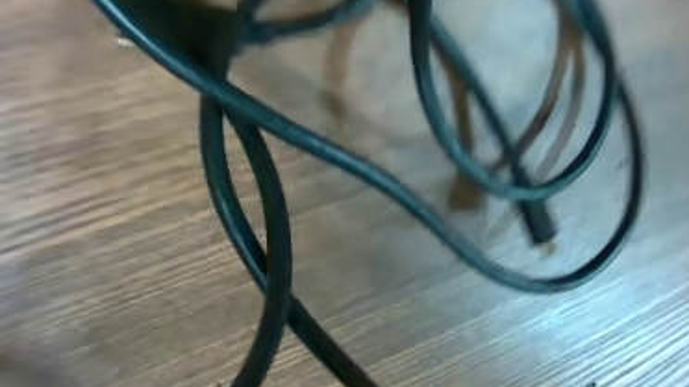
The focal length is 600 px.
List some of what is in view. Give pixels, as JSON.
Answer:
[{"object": "cables", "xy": [276, 258]}]

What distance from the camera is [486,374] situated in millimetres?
244

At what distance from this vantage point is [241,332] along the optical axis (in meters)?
0.202

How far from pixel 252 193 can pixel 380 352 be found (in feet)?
0.256

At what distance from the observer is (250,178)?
0.194 metres

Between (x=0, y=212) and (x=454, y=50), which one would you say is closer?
(x=0, y=212)

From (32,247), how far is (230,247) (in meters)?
0.054

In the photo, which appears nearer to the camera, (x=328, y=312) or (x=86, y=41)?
(x=86, y=41)

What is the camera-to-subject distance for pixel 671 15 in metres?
0.248

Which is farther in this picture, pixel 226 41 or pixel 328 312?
pixel 328 312

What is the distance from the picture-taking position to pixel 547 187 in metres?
0.234

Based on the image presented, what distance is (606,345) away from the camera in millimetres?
269

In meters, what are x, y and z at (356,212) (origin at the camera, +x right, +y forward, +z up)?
(0.005, 0.210, -0.007)

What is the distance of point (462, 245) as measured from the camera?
0.750 feet

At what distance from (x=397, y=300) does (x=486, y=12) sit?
11.0 centimetres

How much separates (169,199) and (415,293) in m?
0.094

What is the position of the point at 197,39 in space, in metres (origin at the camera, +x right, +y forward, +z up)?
(-0.041, 0.177, 0.043)

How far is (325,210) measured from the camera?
20.5 centimetres
